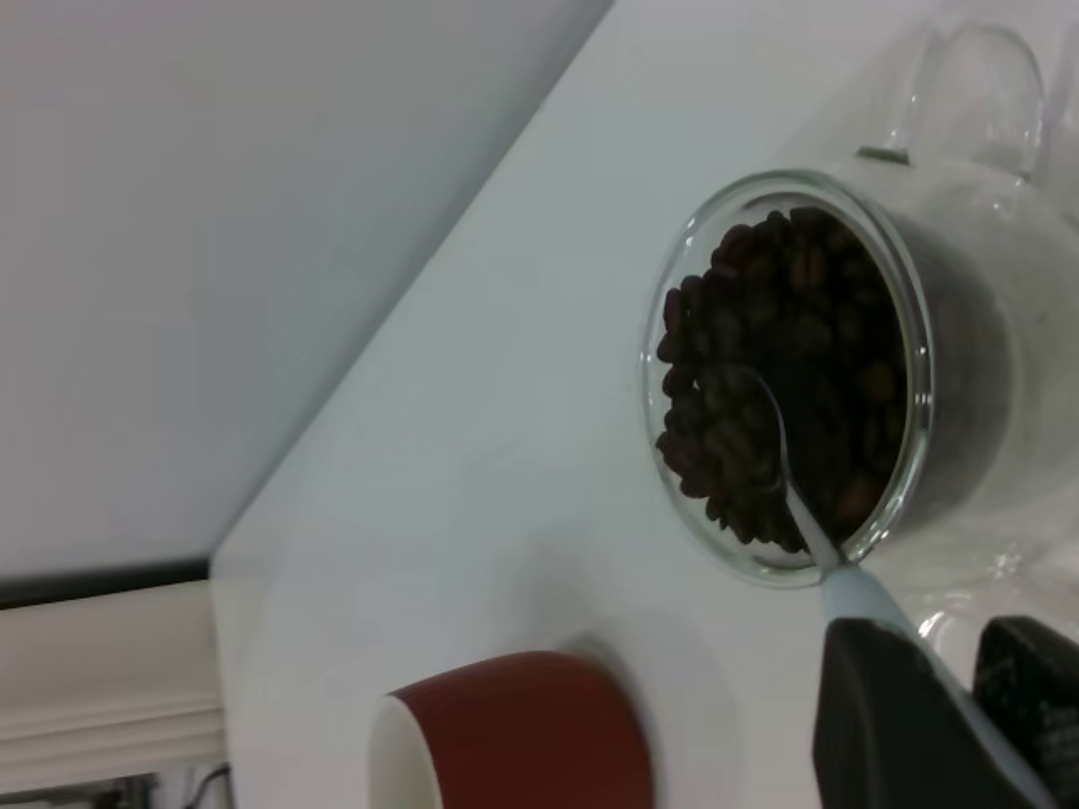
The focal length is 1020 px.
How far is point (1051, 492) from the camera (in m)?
0.24
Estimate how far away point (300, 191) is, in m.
0.49
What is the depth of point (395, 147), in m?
0.47
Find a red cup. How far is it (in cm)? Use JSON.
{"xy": [533, 728], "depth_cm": 36.4}
